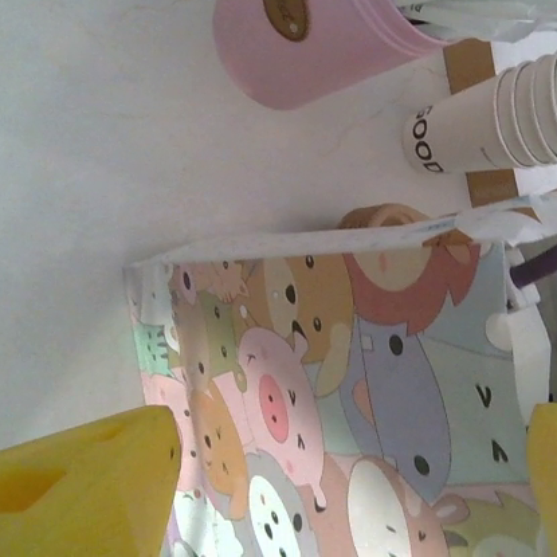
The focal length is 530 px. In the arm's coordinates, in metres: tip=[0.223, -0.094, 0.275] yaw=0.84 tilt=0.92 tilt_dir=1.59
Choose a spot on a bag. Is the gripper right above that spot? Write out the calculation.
Bag: at (350, 379)
Where the gripper would land: (21, 346)
Gap right in the picture ~ 0.043 m
Gap up in the picture ~ 0.000 m
Picture right, in the arm's axes = (cos(yaw), sin(yaw)) = (cos(0.84), sin(0.84)) = (0.667, 0.745)
Picture up, in the arm's axes = (-sin(yaw), cos(yaw)) = (-0.745, 0.667)
Move = gap right * picture right + gap up * picture up = 0.043 * (0.667, 0.745) + 0.000 * (-0.745, 0.667) = (0.029, 0.032) m
New position = tip + move = (0.223, -0.094) + (0.029, 0.032) = (0.252, -0.062) m
Distance to move = sqrt(0.029**2 + 0.032**2) = 0.043 m
Lined up (within 0.02 m)? 0.043 >= 0.02, so no
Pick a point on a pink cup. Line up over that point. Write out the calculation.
Pink cup: at (309, 26)
Where the gripper would land: (21, 346)
Gap right in the picture ~ 0.120 m
Gap up in the picture ~ 0.185 m
Picture right, in the arm's axes = (cos(yaw), sin(yaw)) = (cos(0.84), sin(0.84)) = (0.667, 0.745)
Picture up, in the arm's axes = (-sin(yaw), cos(yaw)) = (-0.745, 0.667)
Move = gap right * picture right + gap up * picture up = 0.120 * (0.667, 0.745) + 0.185 * (-0.745, 0.667) = (-0.058, 0.213) m
New position = tip + move = (0.223, -0.094) + (-0.058, 0.213) = (0.165, 0.119) m
Distance to move = sqrt((-0.058)**2 + 0.213**2) = 0.221 m
Already lined up (within 0.02 m)? 0.221 >= 0.02, so no
